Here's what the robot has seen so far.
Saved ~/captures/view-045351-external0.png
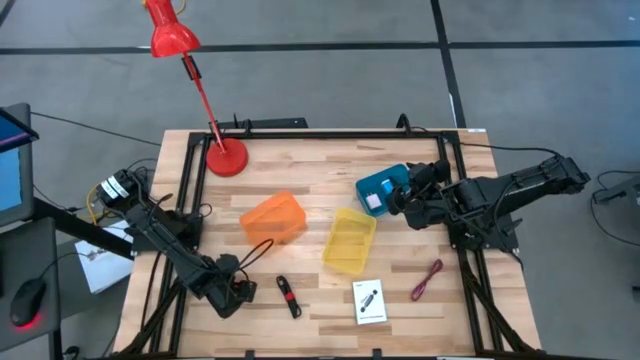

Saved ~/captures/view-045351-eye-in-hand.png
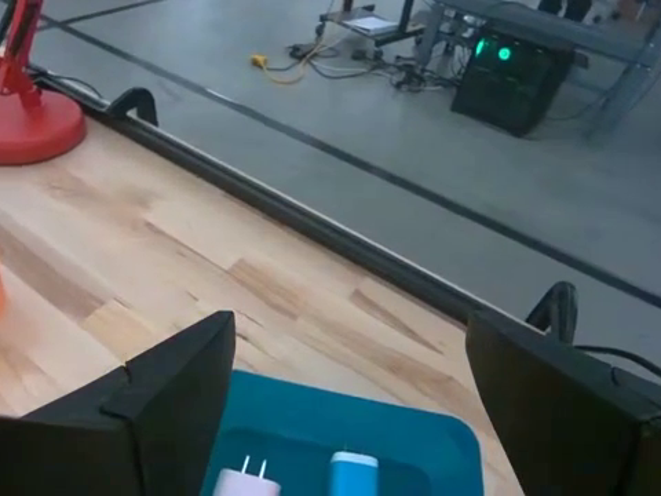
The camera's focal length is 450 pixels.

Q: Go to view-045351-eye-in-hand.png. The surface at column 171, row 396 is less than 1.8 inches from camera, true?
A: Nope.
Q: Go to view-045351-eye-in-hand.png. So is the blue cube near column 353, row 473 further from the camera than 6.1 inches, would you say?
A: Yep.
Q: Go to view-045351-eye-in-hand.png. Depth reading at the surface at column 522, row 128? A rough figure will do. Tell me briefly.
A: Maybe 103 inches.
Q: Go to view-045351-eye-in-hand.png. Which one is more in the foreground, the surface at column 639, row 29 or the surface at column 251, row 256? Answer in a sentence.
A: The surface at column 251, row 256 is closest.
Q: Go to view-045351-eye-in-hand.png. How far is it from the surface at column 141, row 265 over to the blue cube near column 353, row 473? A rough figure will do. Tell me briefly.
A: Straight line: 11 inches.
